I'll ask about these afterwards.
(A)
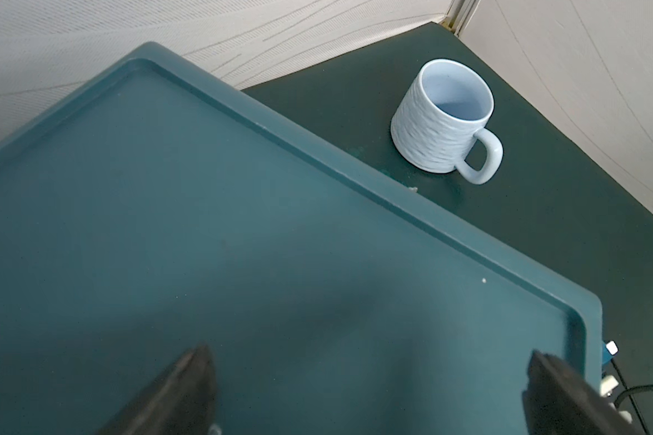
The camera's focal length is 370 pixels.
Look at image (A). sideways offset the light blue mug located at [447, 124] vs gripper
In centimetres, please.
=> 7.7 to the right
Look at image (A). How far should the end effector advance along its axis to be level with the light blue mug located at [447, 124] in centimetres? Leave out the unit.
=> 29.5
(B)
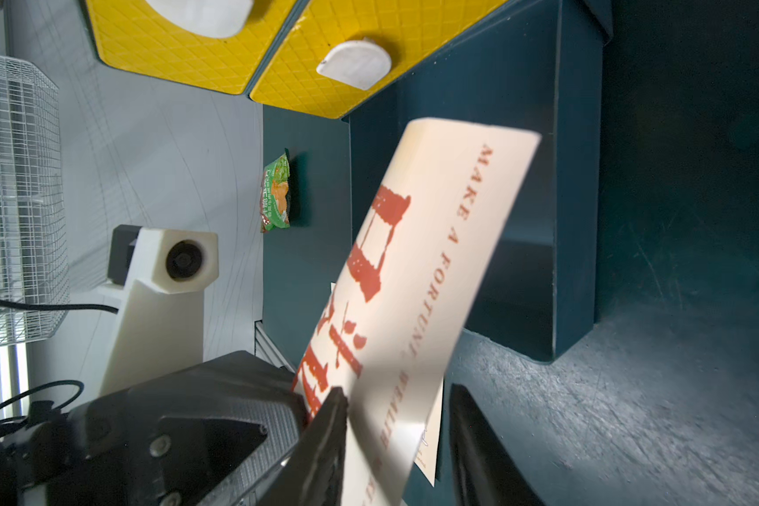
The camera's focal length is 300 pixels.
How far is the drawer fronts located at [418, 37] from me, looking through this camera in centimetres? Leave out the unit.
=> 15.8
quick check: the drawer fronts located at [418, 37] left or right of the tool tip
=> right
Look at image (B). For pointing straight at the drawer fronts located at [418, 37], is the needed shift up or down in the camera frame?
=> up
